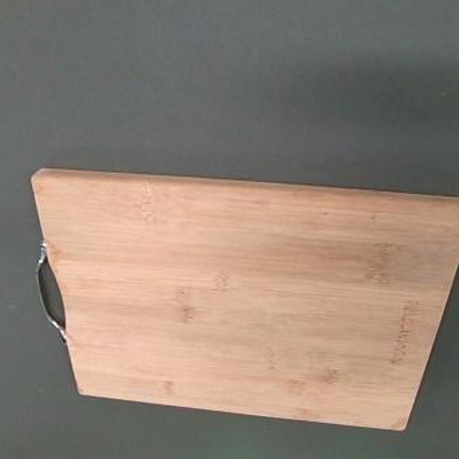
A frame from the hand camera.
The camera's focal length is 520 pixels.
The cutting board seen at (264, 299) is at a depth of 17.0 inches.
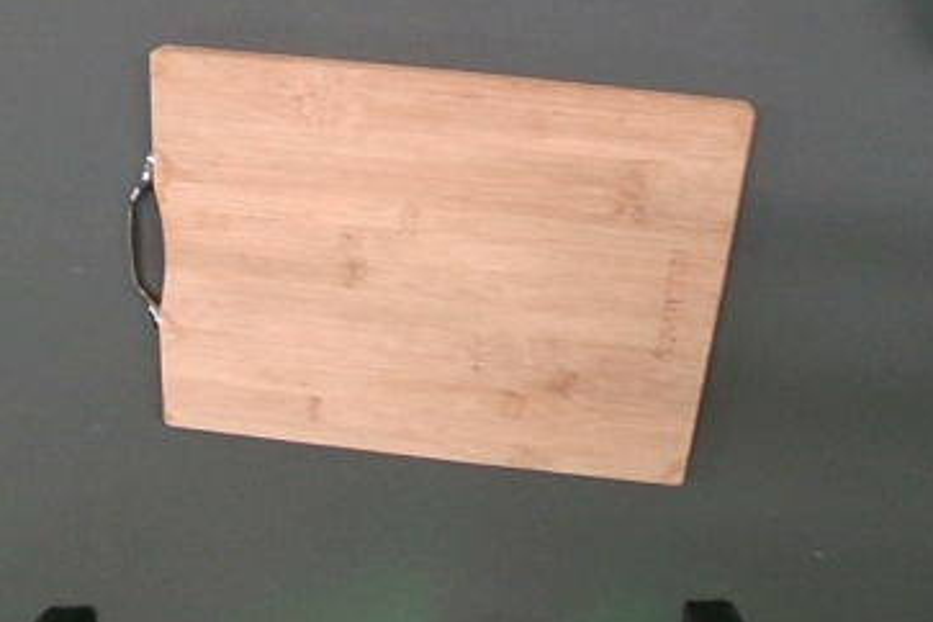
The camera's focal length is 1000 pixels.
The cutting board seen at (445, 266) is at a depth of 22.7 inches.
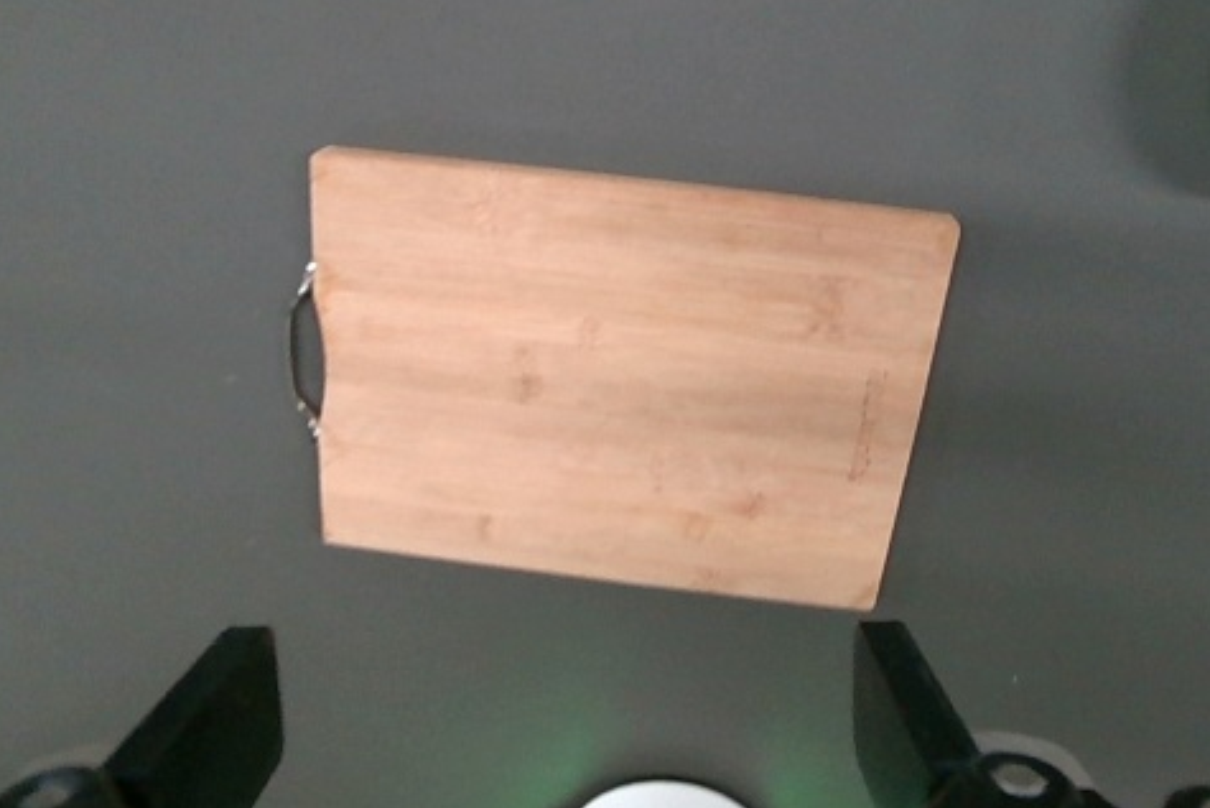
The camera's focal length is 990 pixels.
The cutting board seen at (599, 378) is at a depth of 21.1 inches.
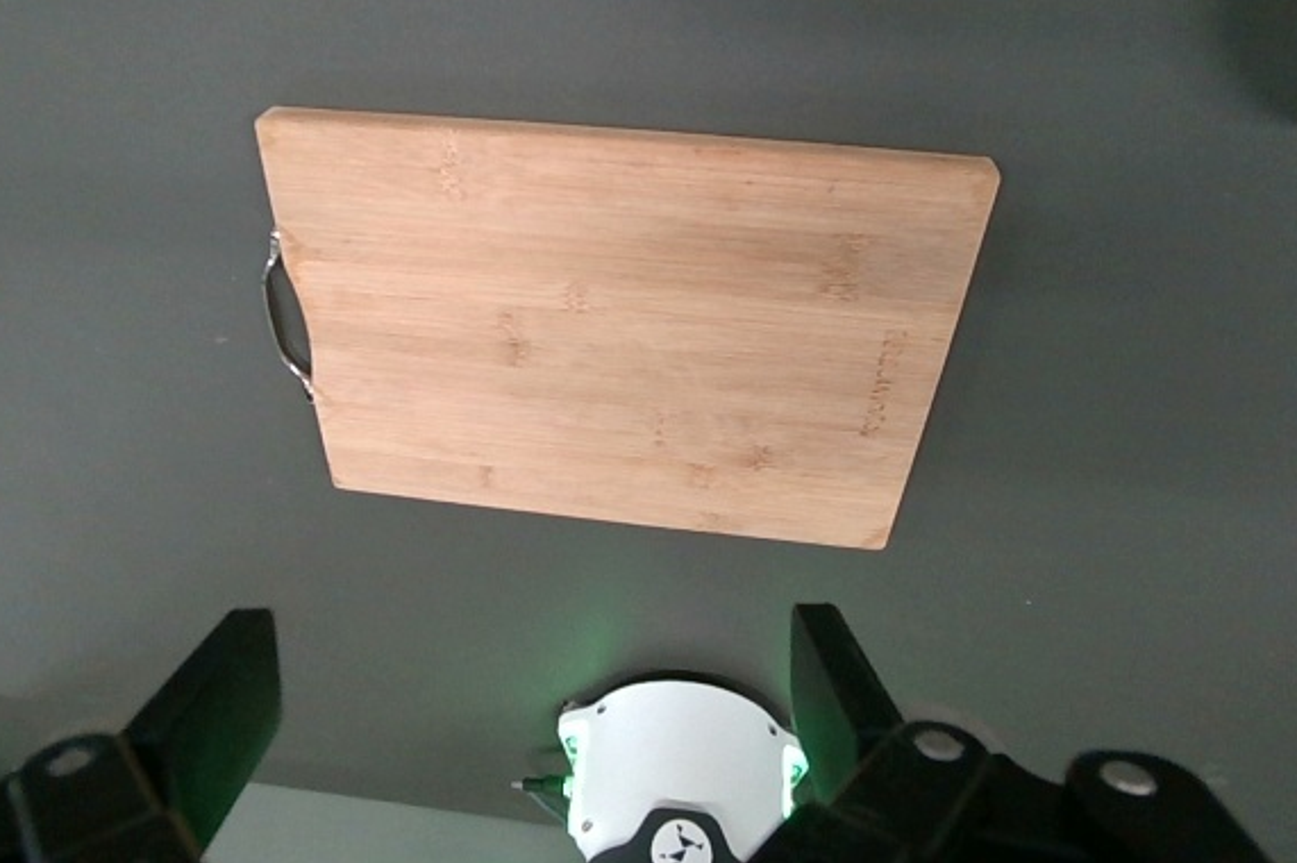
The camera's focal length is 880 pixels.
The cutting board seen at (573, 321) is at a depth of 17.3 inches.
